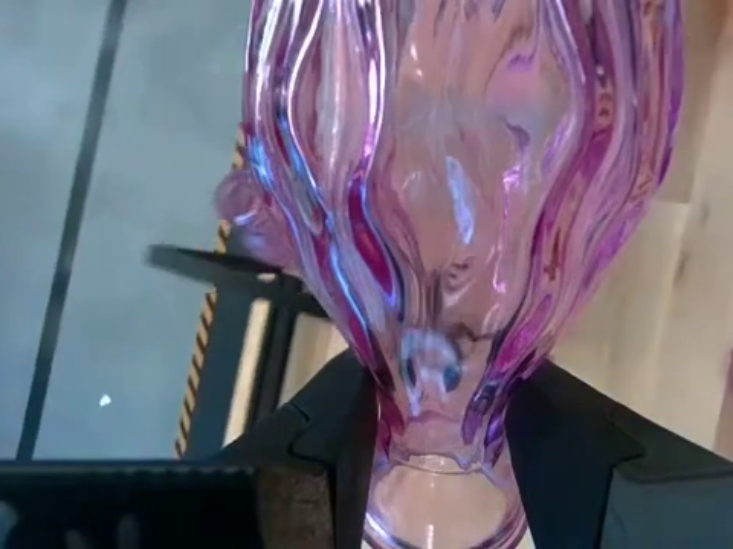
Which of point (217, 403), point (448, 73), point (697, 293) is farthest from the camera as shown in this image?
point (217, 403)

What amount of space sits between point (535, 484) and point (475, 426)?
14 mm

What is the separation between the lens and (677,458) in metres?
0.06

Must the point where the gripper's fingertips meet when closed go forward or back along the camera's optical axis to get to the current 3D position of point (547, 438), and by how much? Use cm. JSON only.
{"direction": "back", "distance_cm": 3.3}

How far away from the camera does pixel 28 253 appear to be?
1.74 metres

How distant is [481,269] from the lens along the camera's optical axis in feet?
0.23

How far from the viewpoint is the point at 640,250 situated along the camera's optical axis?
331 mm

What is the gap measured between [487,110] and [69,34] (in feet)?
6.96

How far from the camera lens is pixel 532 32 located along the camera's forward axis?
0.06 metres

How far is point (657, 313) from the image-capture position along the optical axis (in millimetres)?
325

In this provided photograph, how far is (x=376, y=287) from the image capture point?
0.239ft

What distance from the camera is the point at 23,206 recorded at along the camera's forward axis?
5.792ft

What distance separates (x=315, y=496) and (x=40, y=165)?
2.06 meters

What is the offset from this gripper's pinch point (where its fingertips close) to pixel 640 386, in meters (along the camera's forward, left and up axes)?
(0.217, -0.171, -0.057)

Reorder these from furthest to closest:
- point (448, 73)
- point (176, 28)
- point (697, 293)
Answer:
point (176, 28), point (697, 293), point (448, 73)

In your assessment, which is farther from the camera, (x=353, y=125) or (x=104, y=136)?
(x=104, y=136)

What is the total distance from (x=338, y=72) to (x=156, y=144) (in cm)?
169.4

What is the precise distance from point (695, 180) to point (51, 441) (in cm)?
192.9

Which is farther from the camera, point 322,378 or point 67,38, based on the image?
point 67,38

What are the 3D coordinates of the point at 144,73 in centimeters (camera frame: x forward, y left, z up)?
(162.0, 70.4, 64.0)

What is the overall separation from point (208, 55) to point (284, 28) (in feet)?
5.46

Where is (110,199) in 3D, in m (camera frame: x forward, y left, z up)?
(1.634, 0.815, 0.242)

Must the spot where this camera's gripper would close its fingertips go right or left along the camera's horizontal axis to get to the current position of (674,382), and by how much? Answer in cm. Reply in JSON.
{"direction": "right", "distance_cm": 19.1}

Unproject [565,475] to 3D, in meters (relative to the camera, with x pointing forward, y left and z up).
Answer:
(0.070, -0.029, -0.029)

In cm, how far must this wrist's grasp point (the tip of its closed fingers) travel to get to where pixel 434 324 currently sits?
3.8

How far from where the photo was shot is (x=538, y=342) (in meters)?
0.08

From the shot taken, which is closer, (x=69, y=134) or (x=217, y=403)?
(x=217, y=403)
